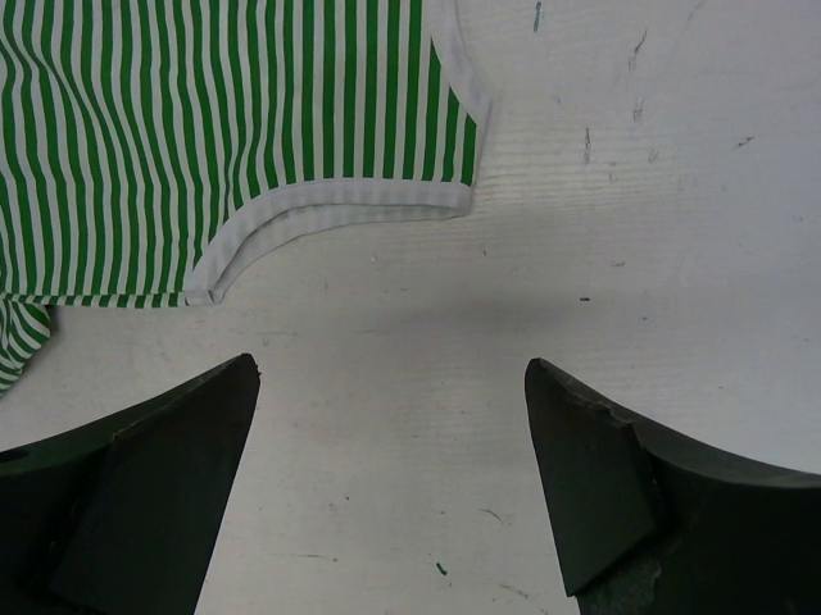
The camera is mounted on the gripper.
Would a small leftward shift of the gripper, as seen by the wrist camera, take it away from or toward the white-trimmed armhole at (289, 212)?
toward
If this picture were projected onto a screen, which side would the striped cloth at (186, 135) be on for the audience in front: right or left?
left
